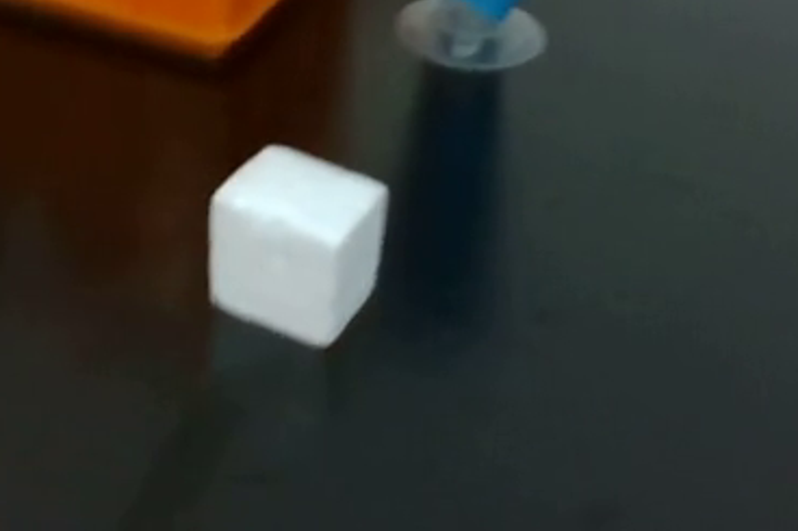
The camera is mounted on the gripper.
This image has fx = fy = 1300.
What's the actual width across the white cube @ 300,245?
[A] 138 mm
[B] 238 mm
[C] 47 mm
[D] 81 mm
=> C
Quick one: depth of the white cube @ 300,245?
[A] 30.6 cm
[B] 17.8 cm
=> A
